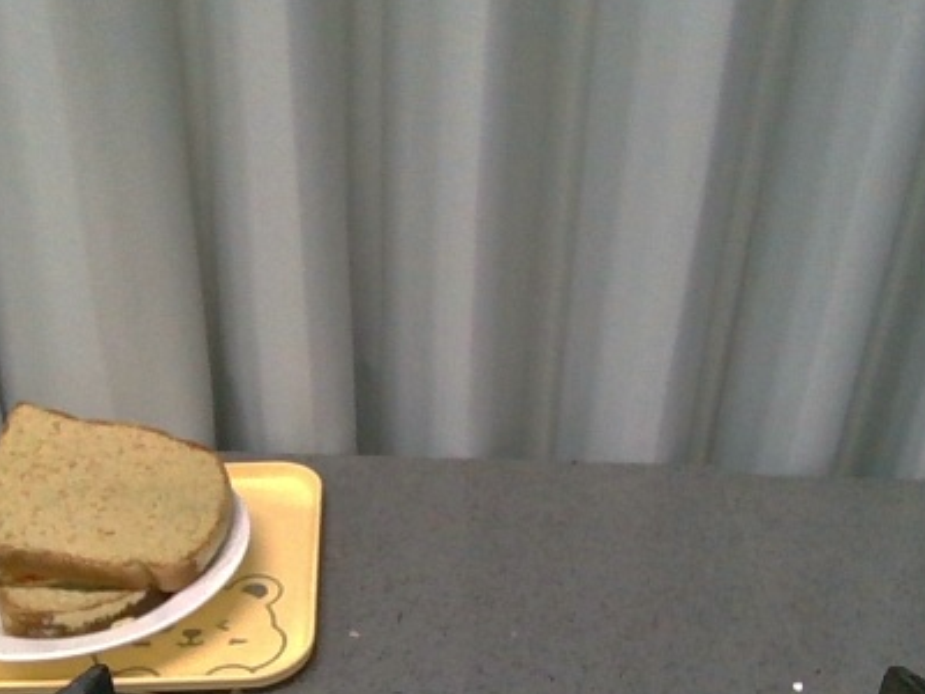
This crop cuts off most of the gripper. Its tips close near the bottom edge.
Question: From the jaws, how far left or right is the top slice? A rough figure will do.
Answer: 7 inches to the left

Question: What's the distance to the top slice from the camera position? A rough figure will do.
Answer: 20 inches

